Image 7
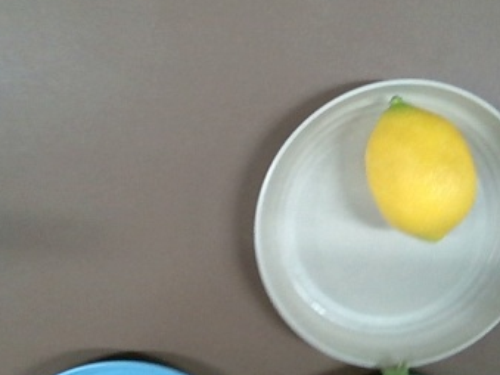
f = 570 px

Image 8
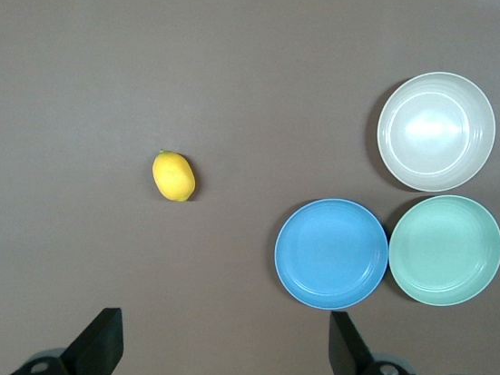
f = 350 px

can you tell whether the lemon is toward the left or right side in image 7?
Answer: right
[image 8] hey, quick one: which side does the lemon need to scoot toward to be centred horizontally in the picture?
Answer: right
